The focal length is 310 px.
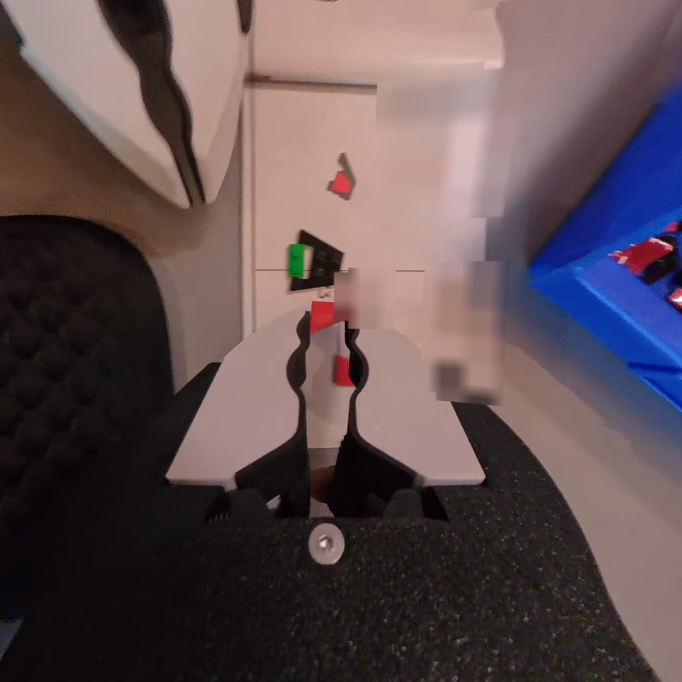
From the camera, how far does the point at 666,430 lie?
0.181m

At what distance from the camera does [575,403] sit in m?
0.175

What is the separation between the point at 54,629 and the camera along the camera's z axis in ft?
0.145

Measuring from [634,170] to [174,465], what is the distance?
0.202 metres

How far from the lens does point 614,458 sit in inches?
7.04

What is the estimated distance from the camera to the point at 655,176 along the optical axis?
11.2cm

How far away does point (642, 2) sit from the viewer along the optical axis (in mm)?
165

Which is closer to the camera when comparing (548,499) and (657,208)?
(548,499)

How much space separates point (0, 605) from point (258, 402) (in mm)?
172

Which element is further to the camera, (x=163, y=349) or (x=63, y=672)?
(x=163, y=349)

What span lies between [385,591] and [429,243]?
0.151 metres

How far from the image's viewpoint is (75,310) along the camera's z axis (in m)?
0.131

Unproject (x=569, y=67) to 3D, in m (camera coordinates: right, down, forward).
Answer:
(0.121, -0.146, 0.163)

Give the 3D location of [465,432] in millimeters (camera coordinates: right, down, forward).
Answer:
(29, 21, 74)

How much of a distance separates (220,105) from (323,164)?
61mm

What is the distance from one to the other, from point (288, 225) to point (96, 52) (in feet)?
0.283

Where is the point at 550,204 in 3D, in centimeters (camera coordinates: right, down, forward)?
(11.2, -7.4, 16.7)

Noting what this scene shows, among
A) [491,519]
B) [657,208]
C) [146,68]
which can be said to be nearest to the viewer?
[491,519]

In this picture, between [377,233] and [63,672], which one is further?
[377,233]

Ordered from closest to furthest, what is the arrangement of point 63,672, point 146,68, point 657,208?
point 63,672, point 657,208, point 146,68

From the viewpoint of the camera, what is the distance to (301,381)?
0.352 feet

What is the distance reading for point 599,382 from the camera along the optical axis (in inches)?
6.92

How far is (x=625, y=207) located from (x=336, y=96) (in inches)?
5.37
